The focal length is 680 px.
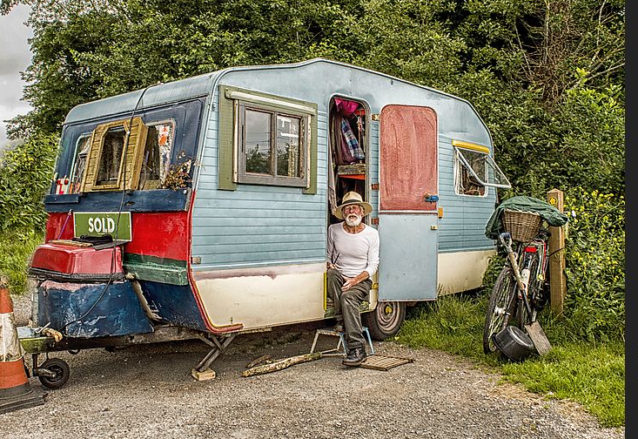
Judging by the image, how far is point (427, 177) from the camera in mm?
7441

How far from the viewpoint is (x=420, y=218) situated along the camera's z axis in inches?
291

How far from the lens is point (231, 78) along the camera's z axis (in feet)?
18.4

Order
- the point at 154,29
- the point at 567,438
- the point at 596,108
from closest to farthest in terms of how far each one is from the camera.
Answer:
the point at 567,438 < the point at 596,108 < the point at 154,29

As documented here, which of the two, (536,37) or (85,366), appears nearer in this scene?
(85,366)

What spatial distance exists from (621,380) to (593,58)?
8.96 m

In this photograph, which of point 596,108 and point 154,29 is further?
point 154,29

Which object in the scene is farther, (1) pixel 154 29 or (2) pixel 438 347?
(1) pixel 154 29

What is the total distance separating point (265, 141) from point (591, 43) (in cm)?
935

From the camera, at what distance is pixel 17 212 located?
43.1 feet

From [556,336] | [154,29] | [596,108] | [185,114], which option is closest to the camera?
[185,114]

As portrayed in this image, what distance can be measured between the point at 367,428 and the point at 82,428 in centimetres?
196

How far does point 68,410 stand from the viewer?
5.01m

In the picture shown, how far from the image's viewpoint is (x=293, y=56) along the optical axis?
1448cm

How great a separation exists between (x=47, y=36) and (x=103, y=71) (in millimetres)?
7269

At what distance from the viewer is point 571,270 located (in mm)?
7279

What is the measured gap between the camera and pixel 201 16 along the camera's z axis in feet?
46.6

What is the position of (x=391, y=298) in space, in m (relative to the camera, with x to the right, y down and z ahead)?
(0.76, 0.83, 7.19)

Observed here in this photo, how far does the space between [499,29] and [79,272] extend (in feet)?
36.6

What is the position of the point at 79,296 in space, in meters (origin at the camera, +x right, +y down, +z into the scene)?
(-1.89, 0.61, 5.34)

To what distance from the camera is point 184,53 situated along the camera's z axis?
14.2 metres

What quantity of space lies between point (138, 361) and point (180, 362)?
435 mm

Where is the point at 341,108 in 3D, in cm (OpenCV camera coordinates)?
(25, -122, 746)
